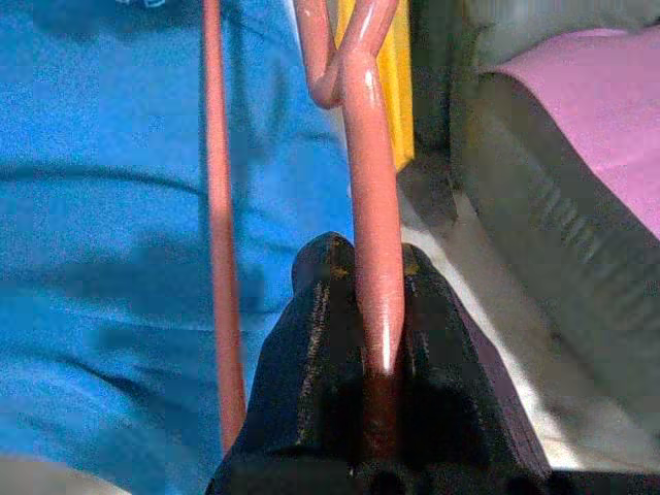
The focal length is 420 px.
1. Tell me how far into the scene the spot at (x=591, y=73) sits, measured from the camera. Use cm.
About 61.5 cm from the camera.
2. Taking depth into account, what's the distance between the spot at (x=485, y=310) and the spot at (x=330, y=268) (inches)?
Somewhere around 35.1 in.
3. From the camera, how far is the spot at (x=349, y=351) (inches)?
Approximately 2.4 in.
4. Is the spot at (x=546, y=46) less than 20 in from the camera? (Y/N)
N
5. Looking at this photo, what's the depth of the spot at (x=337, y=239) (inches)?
I'd estimate 3.5 in.
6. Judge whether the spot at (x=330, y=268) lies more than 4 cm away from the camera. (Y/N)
Y
